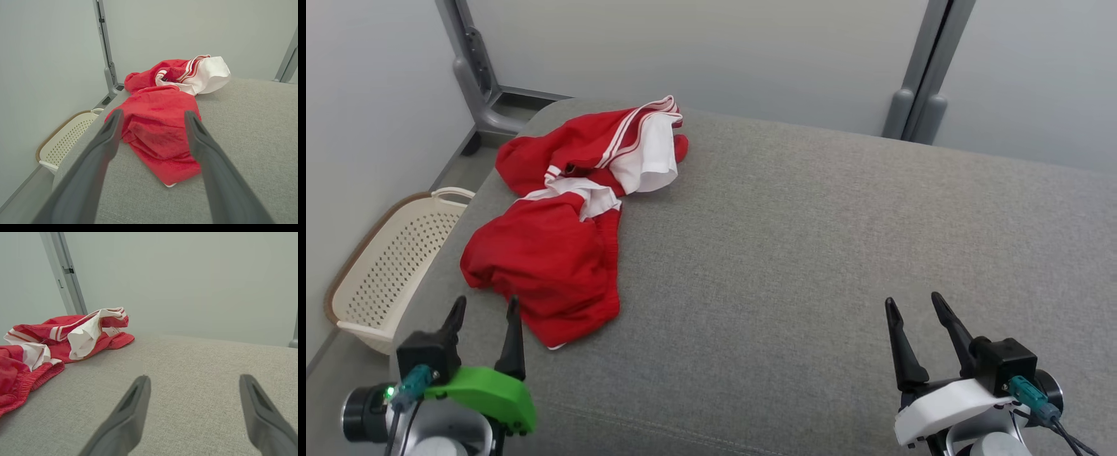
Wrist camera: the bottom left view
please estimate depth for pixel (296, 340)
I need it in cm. 70 centimetres
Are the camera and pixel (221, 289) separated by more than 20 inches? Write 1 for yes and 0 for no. 1
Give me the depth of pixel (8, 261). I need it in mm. 935 millimetres
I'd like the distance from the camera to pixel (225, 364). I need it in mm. 373 millimetres
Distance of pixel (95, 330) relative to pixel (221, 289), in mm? 516 millimetres
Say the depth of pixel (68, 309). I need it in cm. 111 centimetres
